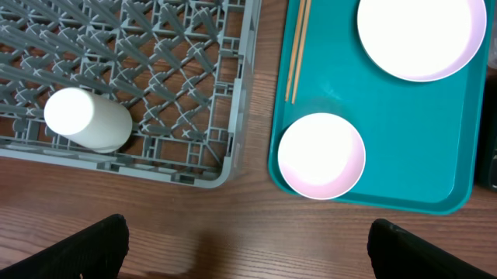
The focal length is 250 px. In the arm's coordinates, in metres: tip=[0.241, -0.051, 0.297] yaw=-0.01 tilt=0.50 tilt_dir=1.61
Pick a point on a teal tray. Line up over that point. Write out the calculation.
Teal tray: at (415, 119)
Where the gripper would land: (253, 169)
Offset right in the picture ≈ 0.250 m
Offset up in the picture ≈ 0.081 m
Picture right, in the arm's axes = (cos(yaw), sin(yaw)) = (cos(-0.01), sin(-0.01)) = (1.000, -0.010)
Picture up, in the arm's axes = (-sin(yaw), cos(yaw)) = (0.010, 1.000)
Move = offset right × picture right + offset up × picture up = 0.250 × (1.000, -0.010) + 0.081 × (0.010, 1.000) = (0.251, 0.079) m
New position = tip + move = (0.241, -0.051) + (0.251, 0.079) = (0.492, 0.028) m
Distance to move = √(0.251² + 0.079²) = 0.263 m
Lined up before moving (within 0.02 m)? 0.263 ≥ 0.02, so no
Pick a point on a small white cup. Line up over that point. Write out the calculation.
Small white cup: at (85, 117)
Where the gripper would land: (253, 169)
Offset right in the picture ≈ -0.188 m
Offset up in the picture ≈ 0.064 m
Picture right, in the arm's axes = (cos(yaw), sin(yaw)) = (cos(-0.01), sin(-0.01)) = (1.000, -0.010)
Picture up, in the arm's axes = (-sin(yaw), cos(yaw)) = (0.010, 1.000)
Move = offset right × picture right + offset up × picture up = -0.188 × (1.000, -0.010) + 0.064 × (0.010, 1.000) = (-0.187, 0.066) m
New position = tip + move = (0.241, -0.051) + (-0.187, 0.066) = (0.054, 0.015) m
Distance to move = √((-0.187)² + 0.066²) = 0.198 m
Lined up before moving (within 0.02 m)? 0.198 ≥ 0.02, so no
